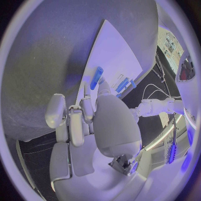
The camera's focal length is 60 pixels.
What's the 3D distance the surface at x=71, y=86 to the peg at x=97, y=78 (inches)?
Around 2.3 inches.
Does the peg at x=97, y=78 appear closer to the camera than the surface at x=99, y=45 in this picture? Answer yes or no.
no
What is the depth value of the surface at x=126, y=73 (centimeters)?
The surface at x=126, y=73 sits about 19.1 centimeters away.
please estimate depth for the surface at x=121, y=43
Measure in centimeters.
It's roughly 8.3 centimeters from the lens.
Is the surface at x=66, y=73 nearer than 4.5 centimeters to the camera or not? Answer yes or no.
no
